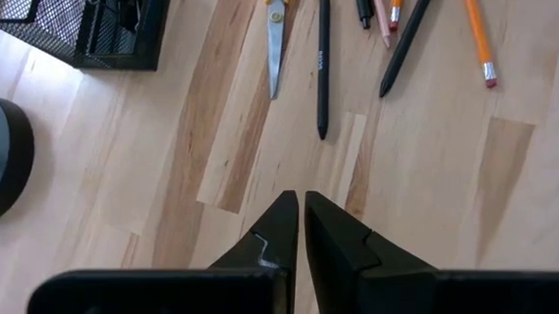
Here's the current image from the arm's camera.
**Question:** Does the gap between the lens and point (x=277, y=260) exceed 200 mm? Write 1 for yes and 0 for no.
**Answer:** 0

**Question:** Say which is nearer to the lens: the black pen at (x=323, y=66) or point (x=344, y=280).
**Answer:** point (x=344, y=280)

**Question:** Let me know the depth of point (x=147, y=35). I need it in millimetres. Digits only.
**Answer:** 321

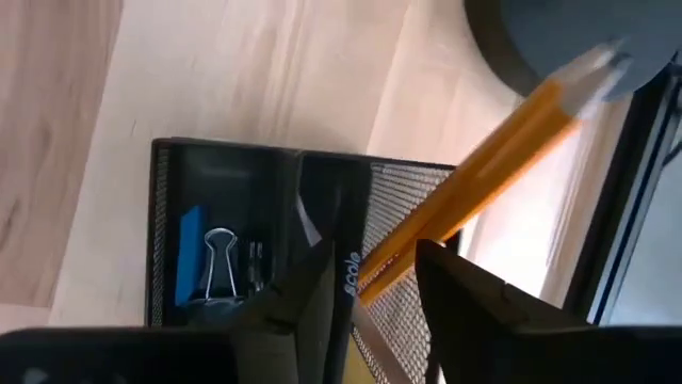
**Question:** Does the gap between the lens and the binder clip at (x=222, y=261) exceed 100 mm? Write 1 for yes and 0 for no.
**Answer:** 1

**Question:** Say which is nearer to the lens: point (x=368, y=43) or point (x=563, y=175).
**Answer:** point (x=368, y=43)

**Question:** Let me know the depth of the blue eraser at (x=192, y=266). I need it in millimetres. Digits only.
**Answer:** 168

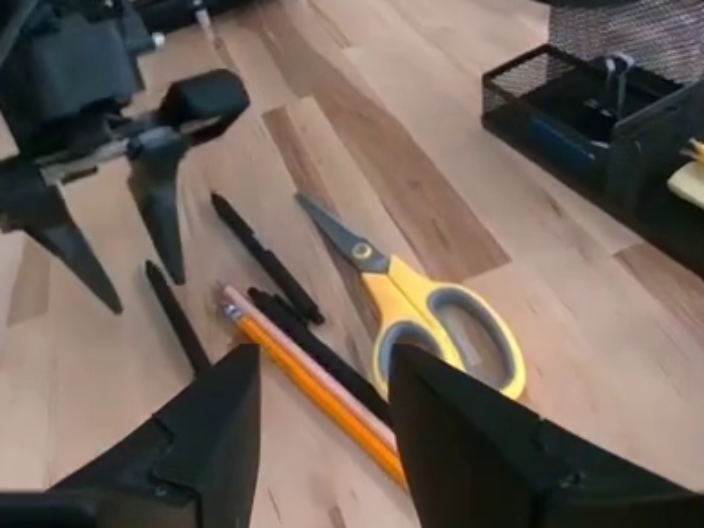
**Question:** Does the gap between the lens and point (x=543, y=196) exceed 200 mm? Write 1 for yes and 0 for no.
**Answer:** 1

**Question:** Say which is nearer to the lens: point (x=578, y=212) or point (x=91, y=98).
**Answer:** point (x=91, y=98)

**Question:** Let me know the depth of point (x=417, y=414). I need it in millimetres. Digits only.
**Answer:** 92

